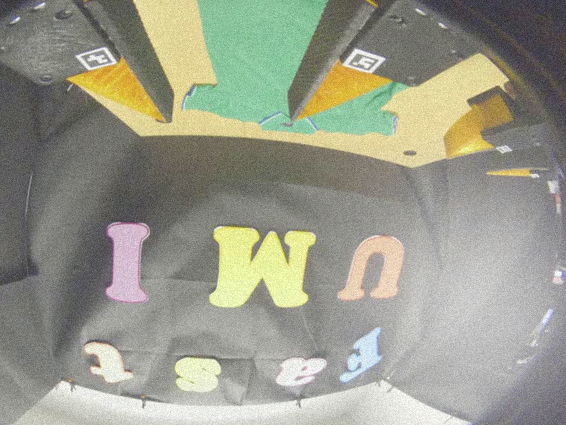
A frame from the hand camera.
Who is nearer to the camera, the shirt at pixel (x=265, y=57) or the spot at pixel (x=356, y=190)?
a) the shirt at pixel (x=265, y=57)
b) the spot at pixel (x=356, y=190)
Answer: a
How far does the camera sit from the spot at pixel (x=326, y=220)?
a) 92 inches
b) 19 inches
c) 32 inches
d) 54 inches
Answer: c
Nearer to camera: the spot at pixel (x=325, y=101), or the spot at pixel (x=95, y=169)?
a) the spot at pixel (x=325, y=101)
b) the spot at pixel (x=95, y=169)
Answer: a
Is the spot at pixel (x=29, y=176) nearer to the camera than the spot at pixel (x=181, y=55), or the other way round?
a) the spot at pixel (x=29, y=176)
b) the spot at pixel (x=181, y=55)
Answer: b
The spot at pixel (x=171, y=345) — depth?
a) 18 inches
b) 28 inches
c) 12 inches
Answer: b
